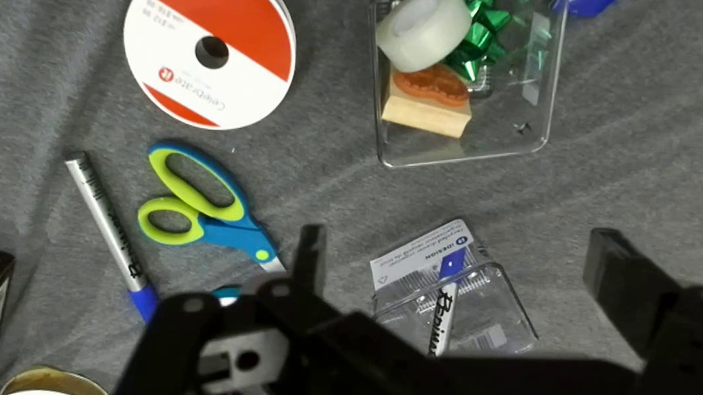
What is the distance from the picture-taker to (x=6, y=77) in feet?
1.042

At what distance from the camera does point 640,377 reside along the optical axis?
0.078 metres

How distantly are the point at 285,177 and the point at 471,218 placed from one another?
15.9cm

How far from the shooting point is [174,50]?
295 mm

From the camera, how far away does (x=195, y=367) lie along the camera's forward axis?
3.62 inches

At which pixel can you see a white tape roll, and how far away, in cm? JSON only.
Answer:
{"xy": [425, 26], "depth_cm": 26.0}

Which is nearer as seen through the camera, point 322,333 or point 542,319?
point 322,333

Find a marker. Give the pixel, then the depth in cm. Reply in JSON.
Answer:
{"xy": [446, 307], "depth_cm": 39.6}

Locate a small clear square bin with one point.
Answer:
(465, 160)

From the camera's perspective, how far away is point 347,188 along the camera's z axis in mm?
383

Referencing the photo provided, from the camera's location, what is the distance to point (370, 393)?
8.1 centimetres

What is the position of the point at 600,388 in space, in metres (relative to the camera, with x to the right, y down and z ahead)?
(0.045, 0.034, 0.086)

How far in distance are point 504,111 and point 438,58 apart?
92 mm

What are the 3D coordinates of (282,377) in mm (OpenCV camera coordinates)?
(-16, 43, 117)

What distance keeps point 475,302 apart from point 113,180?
29.6 centimetres

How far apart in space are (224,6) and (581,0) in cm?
22.6

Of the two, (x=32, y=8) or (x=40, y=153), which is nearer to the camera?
(x=32, y=8)

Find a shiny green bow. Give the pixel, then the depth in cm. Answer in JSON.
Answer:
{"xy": [480, 38], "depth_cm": 29.9}

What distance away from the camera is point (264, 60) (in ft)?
0.993

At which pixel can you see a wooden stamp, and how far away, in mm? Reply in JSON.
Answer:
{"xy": [426, 111], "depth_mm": 287}

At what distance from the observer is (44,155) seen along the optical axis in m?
0.344

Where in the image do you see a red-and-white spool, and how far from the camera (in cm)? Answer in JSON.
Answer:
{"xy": [247, 91], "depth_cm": 31.2}

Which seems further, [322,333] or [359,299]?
[359,299]
